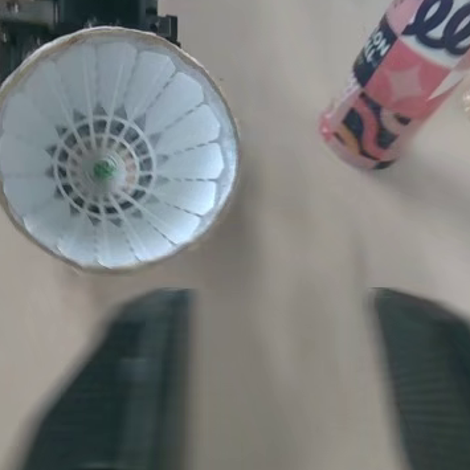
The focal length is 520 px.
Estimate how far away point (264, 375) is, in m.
0.26
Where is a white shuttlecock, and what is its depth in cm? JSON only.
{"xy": [114, 139], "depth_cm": 17.4}
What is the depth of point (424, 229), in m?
0.37
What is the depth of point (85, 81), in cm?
15.9
